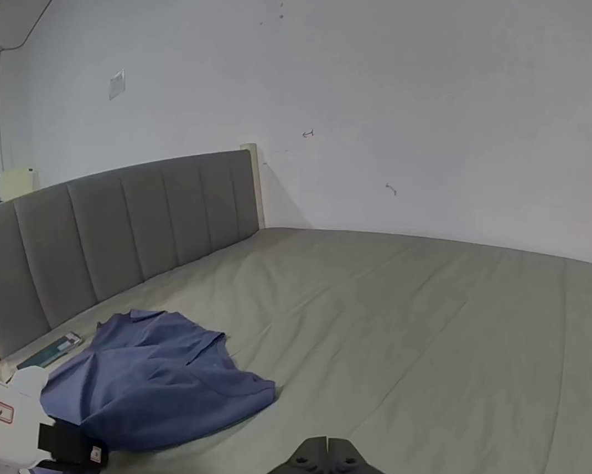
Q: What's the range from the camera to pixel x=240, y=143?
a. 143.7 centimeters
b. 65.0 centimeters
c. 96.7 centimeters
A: a
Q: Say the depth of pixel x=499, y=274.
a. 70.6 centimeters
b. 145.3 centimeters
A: a
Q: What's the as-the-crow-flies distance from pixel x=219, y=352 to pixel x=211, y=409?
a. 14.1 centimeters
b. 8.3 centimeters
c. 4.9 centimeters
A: a
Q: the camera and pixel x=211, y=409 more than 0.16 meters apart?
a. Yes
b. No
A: a
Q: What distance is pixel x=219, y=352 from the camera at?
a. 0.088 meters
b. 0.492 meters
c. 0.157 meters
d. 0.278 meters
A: b
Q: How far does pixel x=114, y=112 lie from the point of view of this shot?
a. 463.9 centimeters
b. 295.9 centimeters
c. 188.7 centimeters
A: c
